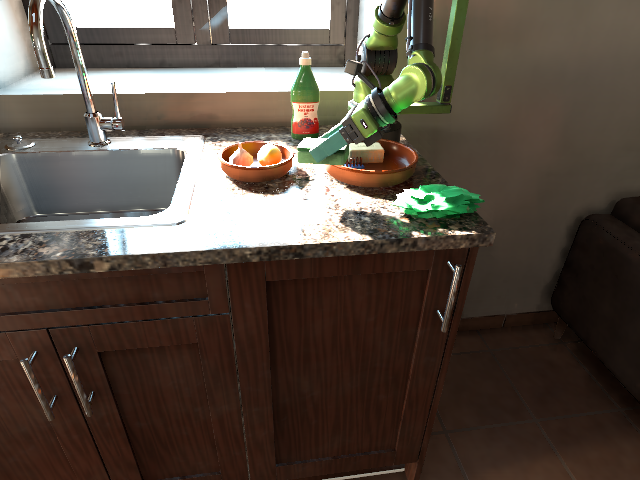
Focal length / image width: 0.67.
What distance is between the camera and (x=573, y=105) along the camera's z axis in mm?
1424

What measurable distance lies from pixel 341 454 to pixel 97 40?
4.957ft

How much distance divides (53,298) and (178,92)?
0.691 meters

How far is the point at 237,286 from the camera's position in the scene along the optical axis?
32.17 inches

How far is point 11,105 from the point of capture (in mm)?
1175

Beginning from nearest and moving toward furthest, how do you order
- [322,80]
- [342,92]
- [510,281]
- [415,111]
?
[415,111], [342,92], [322,80], [510,281]

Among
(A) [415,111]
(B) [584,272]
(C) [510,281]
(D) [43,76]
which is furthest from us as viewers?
(C) [510,281]

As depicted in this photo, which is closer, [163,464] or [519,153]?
[163,464]

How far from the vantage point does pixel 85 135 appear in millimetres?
1196

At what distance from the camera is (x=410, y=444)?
1.183m

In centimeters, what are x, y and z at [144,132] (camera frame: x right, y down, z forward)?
(-49.9, -30.6, 122.9)

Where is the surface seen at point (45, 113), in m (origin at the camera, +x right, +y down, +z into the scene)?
(-0.762, -0.351, 1.199)

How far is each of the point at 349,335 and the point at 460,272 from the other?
276 millimetres

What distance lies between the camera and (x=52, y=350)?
0.831 meters

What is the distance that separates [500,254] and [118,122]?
1.422 meters

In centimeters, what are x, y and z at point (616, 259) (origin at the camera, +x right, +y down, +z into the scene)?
(100.8, 6.6, 146.9)

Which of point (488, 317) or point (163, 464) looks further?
point (488, 317)

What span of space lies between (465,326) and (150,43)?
5.453ft

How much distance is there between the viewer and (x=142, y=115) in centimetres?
123.9

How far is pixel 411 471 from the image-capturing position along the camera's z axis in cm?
130.0

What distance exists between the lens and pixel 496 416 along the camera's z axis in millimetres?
1546

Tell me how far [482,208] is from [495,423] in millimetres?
765

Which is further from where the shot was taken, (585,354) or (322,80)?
(585,354)
